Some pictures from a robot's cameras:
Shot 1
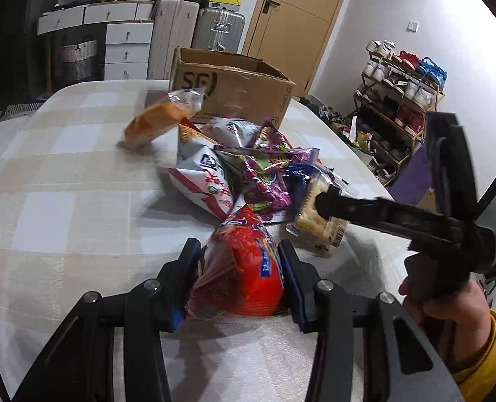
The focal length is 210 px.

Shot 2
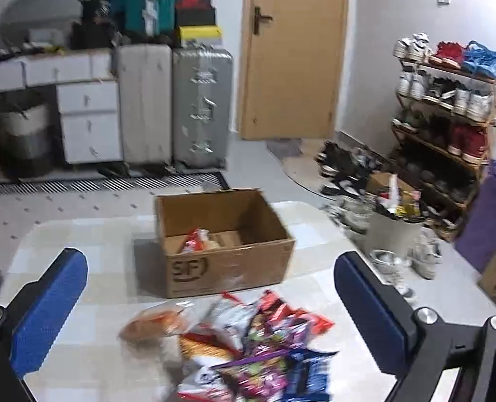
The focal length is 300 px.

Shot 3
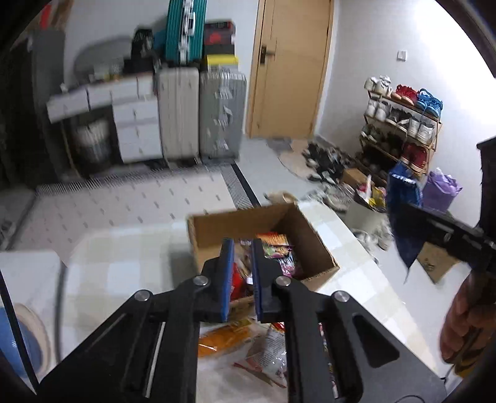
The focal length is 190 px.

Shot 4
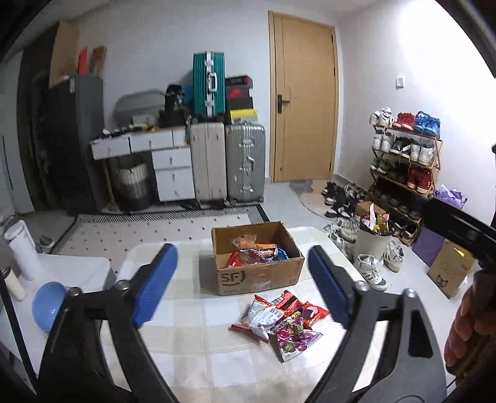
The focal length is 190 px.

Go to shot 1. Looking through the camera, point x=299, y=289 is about 3 inches away.
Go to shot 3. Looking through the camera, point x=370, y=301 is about 15 inches away.
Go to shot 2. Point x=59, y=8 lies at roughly 65 inches from the camera.
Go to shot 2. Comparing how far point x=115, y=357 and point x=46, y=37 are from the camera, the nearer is point x=115, y=357.
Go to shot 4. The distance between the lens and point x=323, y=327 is 18 inches.
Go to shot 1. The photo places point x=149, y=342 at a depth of 2 inches.
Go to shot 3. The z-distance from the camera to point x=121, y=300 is 13 inches.
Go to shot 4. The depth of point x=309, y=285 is 24 inches.
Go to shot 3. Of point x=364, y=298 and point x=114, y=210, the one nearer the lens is point x=364, y=298.
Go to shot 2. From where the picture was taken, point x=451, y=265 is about 69 inches away.
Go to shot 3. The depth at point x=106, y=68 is 47 inches.
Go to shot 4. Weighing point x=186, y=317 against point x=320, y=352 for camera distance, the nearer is point x=320, y=352.
